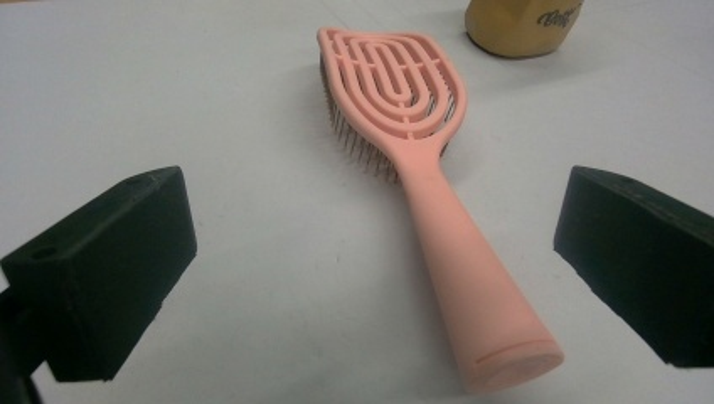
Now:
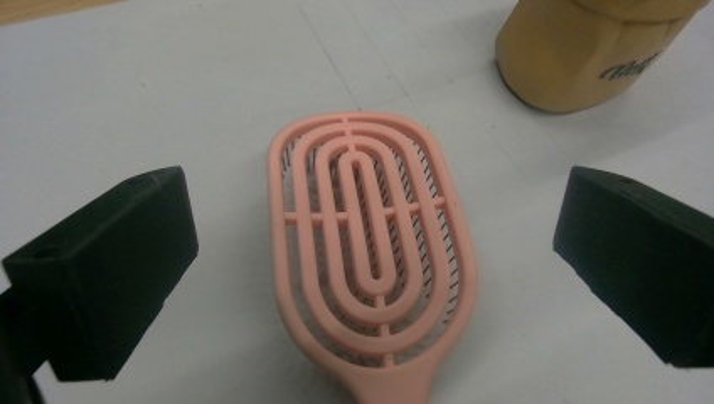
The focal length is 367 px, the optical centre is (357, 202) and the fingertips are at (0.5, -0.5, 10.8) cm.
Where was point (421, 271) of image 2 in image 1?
[428, 94]
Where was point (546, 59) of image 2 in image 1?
[500, 11]
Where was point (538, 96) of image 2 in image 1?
[496, 42]
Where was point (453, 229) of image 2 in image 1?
[448, 73]
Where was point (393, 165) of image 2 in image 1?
[403, 49]
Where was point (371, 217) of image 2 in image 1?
[391, 69]
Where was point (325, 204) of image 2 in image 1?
[359, 60]
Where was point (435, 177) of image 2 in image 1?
[433, 52]
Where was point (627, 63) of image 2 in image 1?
[553, 11]
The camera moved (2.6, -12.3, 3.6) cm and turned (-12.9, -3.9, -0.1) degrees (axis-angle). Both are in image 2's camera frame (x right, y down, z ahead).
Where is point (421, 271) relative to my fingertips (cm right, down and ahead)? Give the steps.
Match in image 1: (428, 94)
Lens distortion: small
Corrected for the turn = (428, 94) rotated by (12.9, 3.9, 0.1) degrees = (463, -7)
Disparity in y = -7 - 271 = -278 px
Pixels from centre = -7 - 202 = -209 px
Depth = (focal length · move down - pixels from centre · move ahead) / disparity = (367 · (-12.3) - (-209) · 3.6) / (-278) = (-4514.1 - (-752.4)) / (-278) = -3761.7 / (-278) = 13.5 cm
Right of the camera = (x - centre x) · depth / focal length = (421 - 357) · 13.5 / 367 = 2.4 cm
Down from the camera = (y - centre y) · depth / focal length = (271 - 202) · 13.5 / 367 = 2.5 cm
Offset = (right, down, depth) - fingertips = (2.4, 2.5, 13.5) - (0.5, -0.5, 10.8) = (1.9, 3.0, 2.7) cm
Between the fingers? no
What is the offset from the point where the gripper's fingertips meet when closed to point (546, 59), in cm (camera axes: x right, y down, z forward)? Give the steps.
Match in image 1: (500, 11)
Lens distortion: small
Corrected for the turn = (500, 11) rotated by (12.9, 3.9, 0.1) degrees = (557, -119)
Disparity in y = -119 - 59 = -178 px
Pixels from centre = -119 - 202 = -321 px
Depth = (focal length · move down - pixels from centre · move ahead) / disparity = (367 · (-12.3) - (-321) · 3.6) / (-178) = (-4514.1 - (-1155.6)) / (-178) = -3358.5 / (-178) = 18.9 cm
Right of the camera = (x - centre x) · depth / focal length = (546 - 357) · 18.9 / 367 = 9.7 cm
Down from the camera = (y - centre y) · depth / focal length = (59 - 202) · 18.9 / 367 = -7.4 cm
Offset = (right, down, depth) - fingertips = (9.7, -7.4, 18.9) - (0.5, -0.5, 10.8) = (9.2, -6.9, 8.1) cm
Between the fingers? no
